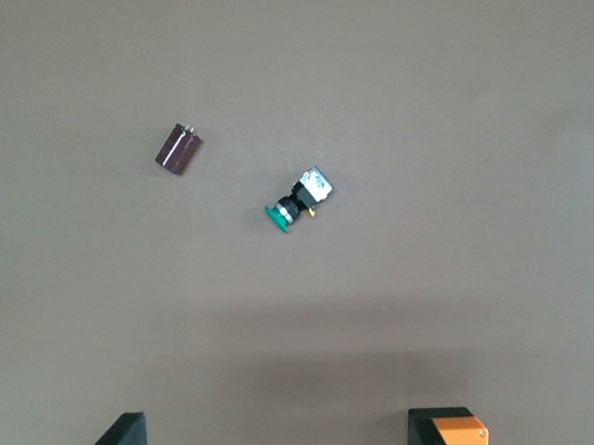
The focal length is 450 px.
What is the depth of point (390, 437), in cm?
56.4
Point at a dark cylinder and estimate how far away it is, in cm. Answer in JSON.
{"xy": [178, 151], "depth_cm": 50.7}
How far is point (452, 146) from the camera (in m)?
0.53
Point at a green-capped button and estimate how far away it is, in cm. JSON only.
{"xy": [295, 200], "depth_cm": 51.4}
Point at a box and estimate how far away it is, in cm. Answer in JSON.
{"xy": [463, 440], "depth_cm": 50.3}
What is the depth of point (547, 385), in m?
0.56
